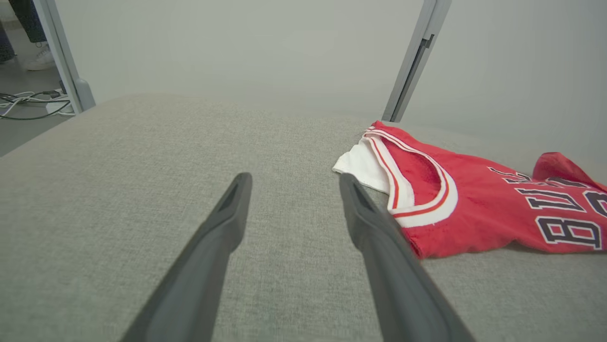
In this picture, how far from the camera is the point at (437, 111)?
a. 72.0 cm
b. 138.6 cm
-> a
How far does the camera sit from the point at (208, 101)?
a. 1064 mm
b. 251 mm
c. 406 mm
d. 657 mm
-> c
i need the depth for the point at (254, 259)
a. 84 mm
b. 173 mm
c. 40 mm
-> b
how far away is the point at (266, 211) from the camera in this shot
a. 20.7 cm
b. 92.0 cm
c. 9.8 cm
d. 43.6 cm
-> a
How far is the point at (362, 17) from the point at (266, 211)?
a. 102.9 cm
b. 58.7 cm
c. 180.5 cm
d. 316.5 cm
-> b
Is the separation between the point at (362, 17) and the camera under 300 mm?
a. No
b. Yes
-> a
